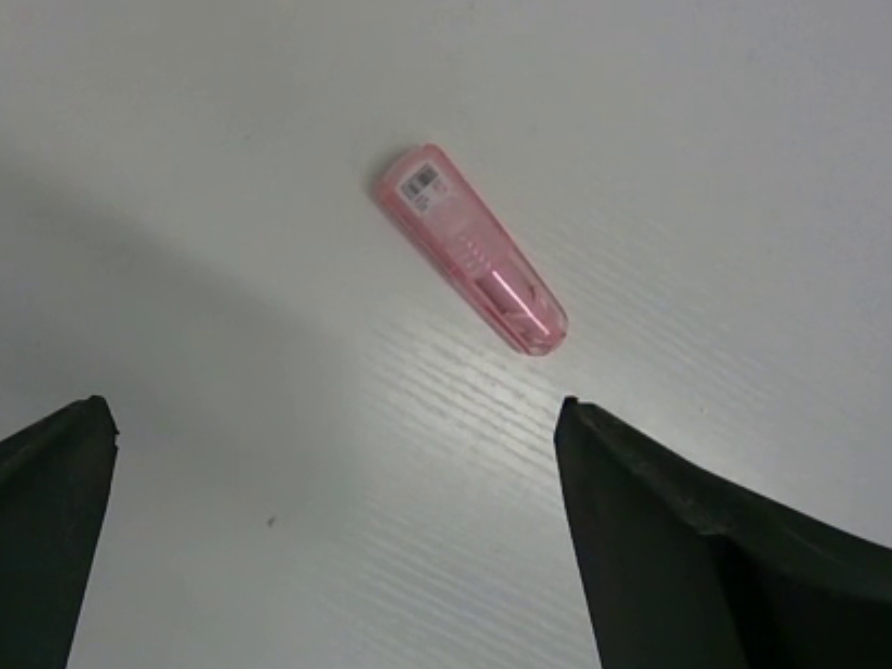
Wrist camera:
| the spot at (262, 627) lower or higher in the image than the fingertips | lower |
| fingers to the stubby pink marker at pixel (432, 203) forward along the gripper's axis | 13.3 cm |
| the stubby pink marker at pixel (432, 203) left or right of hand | right |
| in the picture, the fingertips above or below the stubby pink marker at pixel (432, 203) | below |
